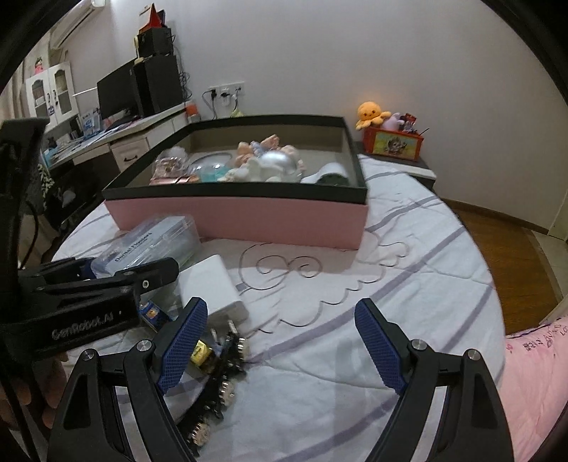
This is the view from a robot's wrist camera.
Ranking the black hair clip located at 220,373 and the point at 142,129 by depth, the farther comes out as the point at 142,129.
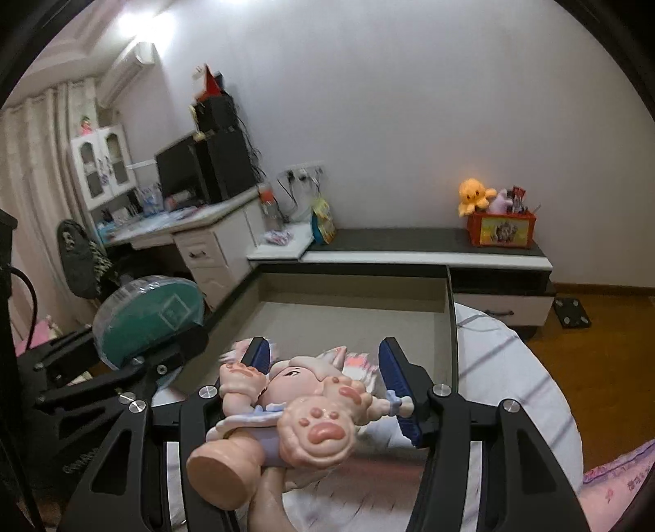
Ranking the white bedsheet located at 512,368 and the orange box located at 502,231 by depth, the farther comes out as the orange box.
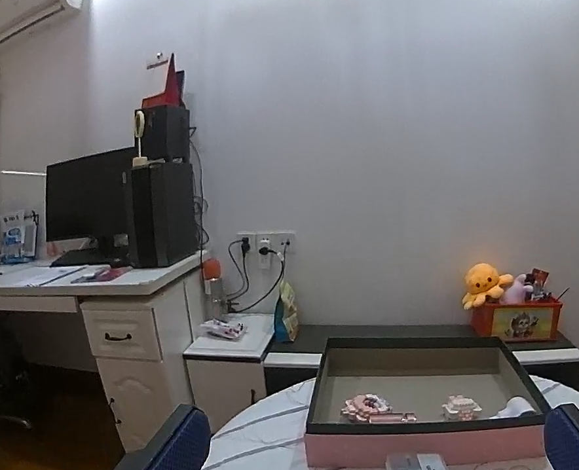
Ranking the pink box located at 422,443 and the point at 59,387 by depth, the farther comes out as the point at 59,387.
